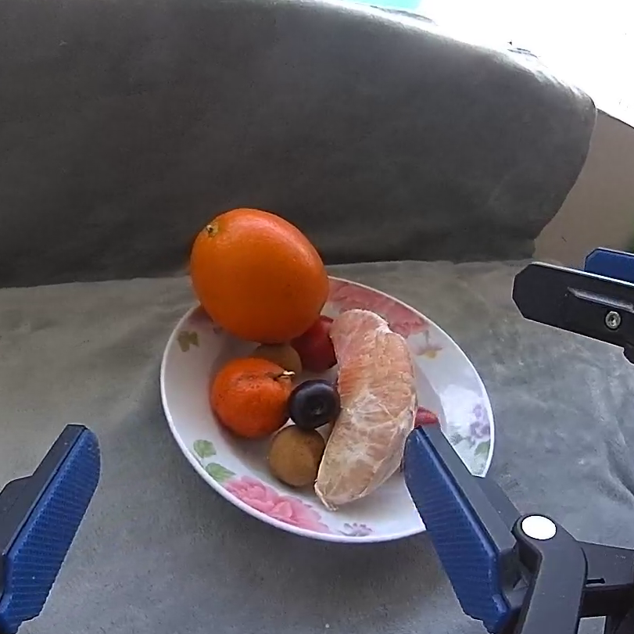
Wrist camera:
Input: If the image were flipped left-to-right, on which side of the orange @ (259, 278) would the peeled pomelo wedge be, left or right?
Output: left
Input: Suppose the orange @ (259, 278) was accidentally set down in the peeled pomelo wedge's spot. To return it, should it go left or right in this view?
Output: left
